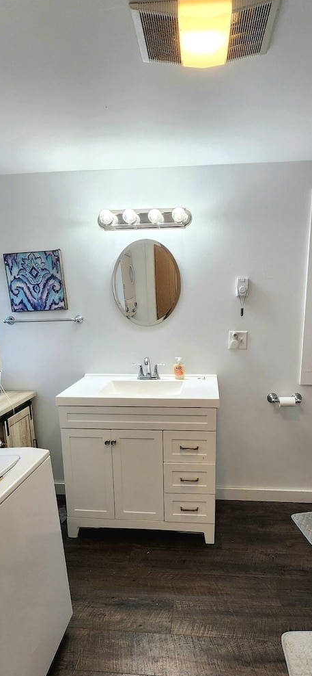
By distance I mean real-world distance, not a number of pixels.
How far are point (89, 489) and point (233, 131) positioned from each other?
2134mm

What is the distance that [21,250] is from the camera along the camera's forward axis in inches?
105

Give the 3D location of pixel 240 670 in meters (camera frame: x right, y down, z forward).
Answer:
(0.34, 1.34, 1.32)

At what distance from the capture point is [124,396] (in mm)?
2294

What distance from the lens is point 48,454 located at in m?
1.47

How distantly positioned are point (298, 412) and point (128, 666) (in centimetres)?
180

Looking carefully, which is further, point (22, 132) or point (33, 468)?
point (22, 132)

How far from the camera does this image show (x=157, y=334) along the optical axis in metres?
2.61

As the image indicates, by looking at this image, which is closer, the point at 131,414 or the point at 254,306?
the point at 131,414

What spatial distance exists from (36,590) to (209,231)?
217 cm

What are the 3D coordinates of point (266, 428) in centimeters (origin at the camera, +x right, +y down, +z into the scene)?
(80, 66, 255)

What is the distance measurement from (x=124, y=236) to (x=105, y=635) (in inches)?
89.0

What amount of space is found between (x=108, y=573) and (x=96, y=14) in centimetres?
234

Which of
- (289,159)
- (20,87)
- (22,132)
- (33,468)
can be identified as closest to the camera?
(33,468)

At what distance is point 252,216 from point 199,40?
1.31 m

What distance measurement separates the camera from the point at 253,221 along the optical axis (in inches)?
97.0

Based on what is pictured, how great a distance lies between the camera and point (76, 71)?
1458 millimetres

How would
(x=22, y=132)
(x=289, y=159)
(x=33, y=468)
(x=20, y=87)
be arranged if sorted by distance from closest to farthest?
(x=33, y=468)
(x=20, y=87)
(x=22, y=132)
(x=289, y=159)

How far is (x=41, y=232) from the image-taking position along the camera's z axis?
2.65 m

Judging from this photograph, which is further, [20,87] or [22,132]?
[22,132]

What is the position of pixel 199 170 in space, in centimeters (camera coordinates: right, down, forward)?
(28, -104, 247)

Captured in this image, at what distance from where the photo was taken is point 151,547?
213cm

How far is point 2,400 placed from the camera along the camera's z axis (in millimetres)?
2535
